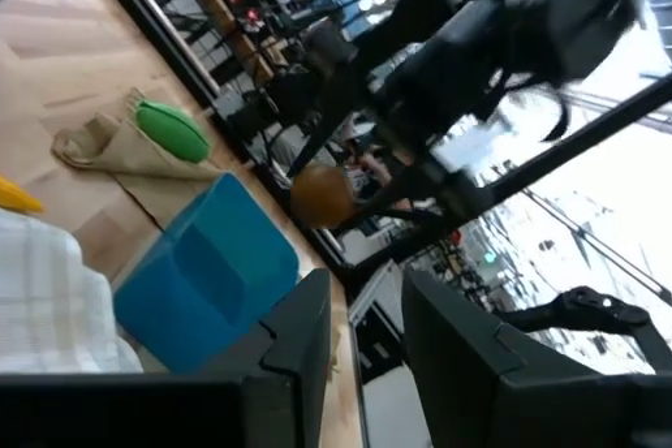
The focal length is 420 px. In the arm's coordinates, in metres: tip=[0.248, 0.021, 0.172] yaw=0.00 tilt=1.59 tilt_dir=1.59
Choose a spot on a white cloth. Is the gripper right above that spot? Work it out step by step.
White cloth: pixel (14, 317)
Going straight down, the gripper lands: below the image
Gap right in the image ≈ -0.046 m
Gap up in the image ≈ 0.078 m
Image right, in the arm's axes = (cos(yaw), sin(yaw)) = (cos(0.00), sin(0.00)) = (1.000, 0.000)
Image up, in the arm's axes = (-sin(yaw), cos(yaw)) = (0.000, 1.000)
Move = gap right × image right + gap up × image up = -0.046 × (1.000, 0.000) + 0.078 × (0.000, 1.000) = (-0.046, 0.078) m
New position = tip + move = (0.248, 0.021) + (-0.046, 0.078) = (0.202, 0.099) m
Distance to move = √((-0.046)² + 0.078²) = 0.091 m
Lined up (within 0.02 m)? 0.091 ≥ 0.02, so no
